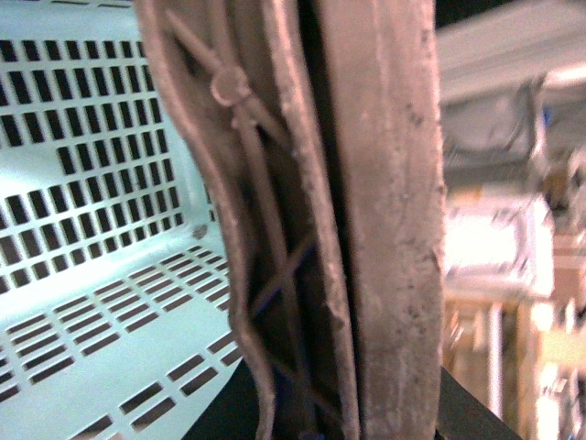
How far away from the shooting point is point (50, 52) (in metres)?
0.255

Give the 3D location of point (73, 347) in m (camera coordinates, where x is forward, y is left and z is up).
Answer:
(0.239, 0.145, -0.082)

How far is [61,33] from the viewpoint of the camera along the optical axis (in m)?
0.255

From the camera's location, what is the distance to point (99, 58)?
10.68 inches

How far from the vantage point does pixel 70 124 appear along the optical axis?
271mm

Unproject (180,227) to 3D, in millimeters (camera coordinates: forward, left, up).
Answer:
(350, 107, -4)

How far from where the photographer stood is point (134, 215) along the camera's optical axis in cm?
31.9

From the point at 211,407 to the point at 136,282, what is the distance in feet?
0.870

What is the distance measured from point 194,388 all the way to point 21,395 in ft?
0.329

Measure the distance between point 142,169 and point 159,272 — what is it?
90 millimetres

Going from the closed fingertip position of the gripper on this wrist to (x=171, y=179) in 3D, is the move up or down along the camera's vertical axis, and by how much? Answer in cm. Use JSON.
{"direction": "up", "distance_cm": 6.3}

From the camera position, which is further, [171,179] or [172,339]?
[171,179]

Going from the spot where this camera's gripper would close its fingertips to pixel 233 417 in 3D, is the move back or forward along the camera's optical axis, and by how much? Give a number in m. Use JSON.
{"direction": "back", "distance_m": 0.044}

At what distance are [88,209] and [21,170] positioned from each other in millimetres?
53

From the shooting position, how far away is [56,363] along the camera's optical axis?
22.9cm

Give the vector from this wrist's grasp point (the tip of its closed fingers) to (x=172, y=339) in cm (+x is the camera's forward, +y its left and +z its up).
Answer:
(14.5, 9.0, -5.7)

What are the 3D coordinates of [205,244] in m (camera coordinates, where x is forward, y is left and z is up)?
(0.348, 0.083, -0.019)

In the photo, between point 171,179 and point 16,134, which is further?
point 171,179

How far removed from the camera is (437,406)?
6.0cm

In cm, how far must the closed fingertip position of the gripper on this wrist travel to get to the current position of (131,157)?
26.1

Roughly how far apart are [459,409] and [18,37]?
32.2cm

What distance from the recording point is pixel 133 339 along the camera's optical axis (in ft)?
0.803

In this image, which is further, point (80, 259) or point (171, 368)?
point (80, 259)

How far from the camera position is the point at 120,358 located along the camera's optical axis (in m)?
0.230

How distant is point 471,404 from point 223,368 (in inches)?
7.49
